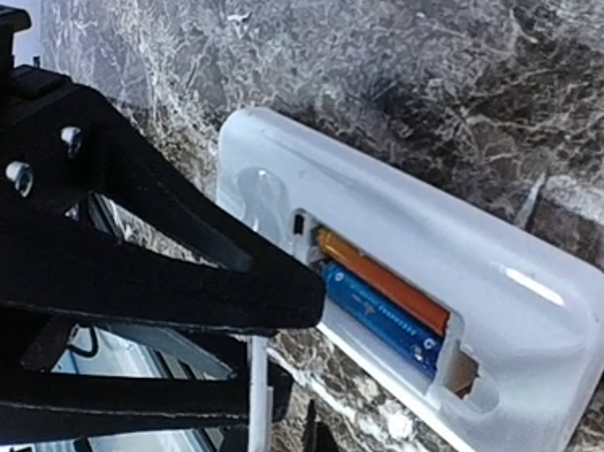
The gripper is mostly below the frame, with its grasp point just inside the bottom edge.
gripper has to go left to reach the blue battery near x=386, y=325? Write 1 for yes and 0 for no. 0
Please say whether the orange-red battery near x=380, y=283 lies to the right of the robot's hand. Write 1 for yes and 0 for no. 1
How far apart sideways are the gripper tips and the remote near x=533, y=343, and in what direction? No need to be exact. 4 cm right.
how much further does the gripper need to advance to be level with the orange-red battery near x=380, y=283
No need to be exact. 3 cm.
How deep is the blue battery near x=386, y=325 relative to the fingertips, in the gripper's pointing direction? No need to be exact. 3 cm.
